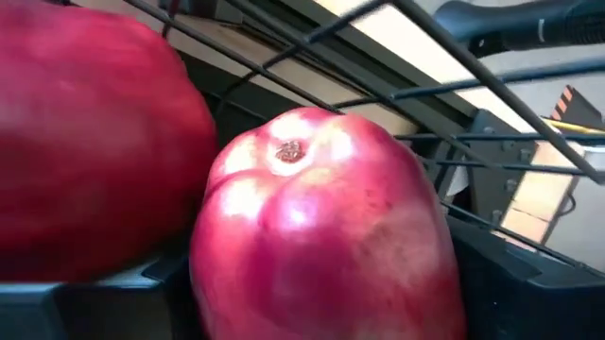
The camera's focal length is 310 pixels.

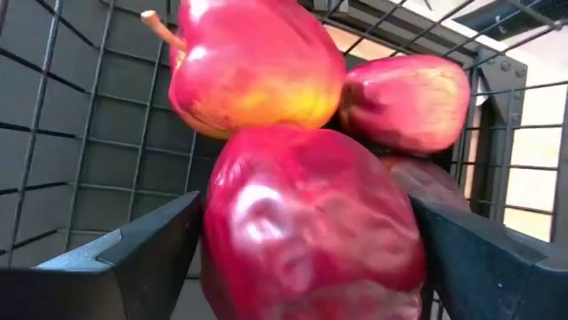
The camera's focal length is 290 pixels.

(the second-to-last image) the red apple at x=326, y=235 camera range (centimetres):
5.7
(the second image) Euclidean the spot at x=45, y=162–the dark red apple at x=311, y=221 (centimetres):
15.3
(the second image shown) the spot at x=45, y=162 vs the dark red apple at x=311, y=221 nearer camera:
dark red apple at x=311, y=221
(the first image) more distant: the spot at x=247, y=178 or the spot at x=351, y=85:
spot at x=351, y=85
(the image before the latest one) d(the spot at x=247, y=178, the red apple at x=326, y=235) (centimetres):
2.4
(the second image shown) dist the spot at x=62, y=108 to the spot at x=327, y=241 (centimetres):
15.9
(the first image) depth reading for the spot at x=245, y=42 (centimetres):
12.1
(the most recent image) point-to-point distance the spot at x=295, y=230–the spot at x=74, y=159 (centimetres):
14.2
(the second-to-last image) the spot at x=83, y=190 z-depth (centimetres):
6.7
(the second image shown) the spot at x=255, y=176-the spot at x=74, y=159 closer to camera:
spot at x=255, y=176
